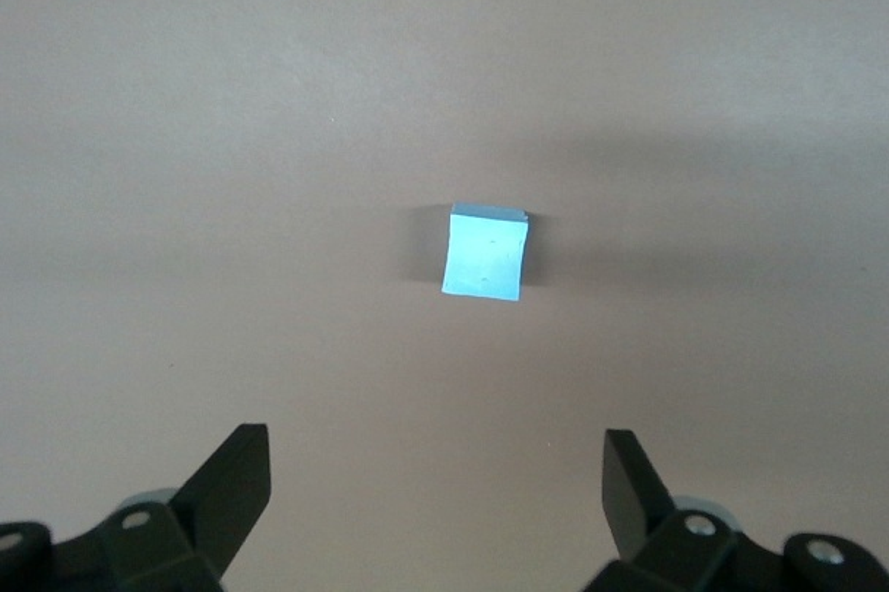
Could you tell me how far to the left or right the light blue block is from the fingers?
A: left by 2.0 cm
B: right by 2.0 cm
B: right by 2.0 cm
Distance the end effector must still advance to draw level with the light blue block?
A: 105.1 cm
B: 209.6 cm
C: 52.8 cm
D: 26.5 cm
D: 26.5 cm
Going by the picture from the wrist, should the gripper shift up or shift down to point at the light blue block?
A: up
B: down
A: up
